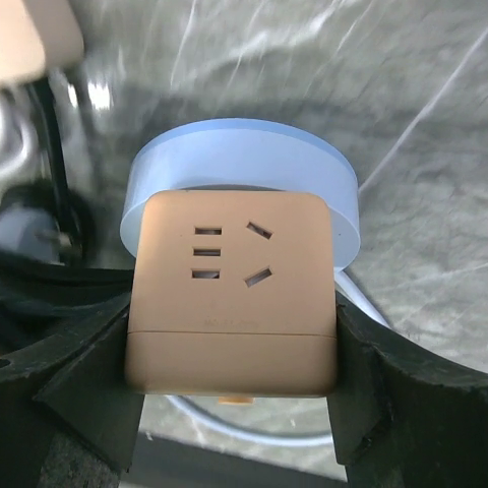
(1) Edge to edge, how wide is the plug at pixel column 233, row 312?
(A) 5.4 cm
(B) 9.7 cm
Solution: A
(2) Estimate how far from the lens the plug at pixel column 233, row 312 is.
(A) 31.1 cm
(B) 17.8 cm
(C) 5.9 cm
(D) 10.2 cm
Solution: D
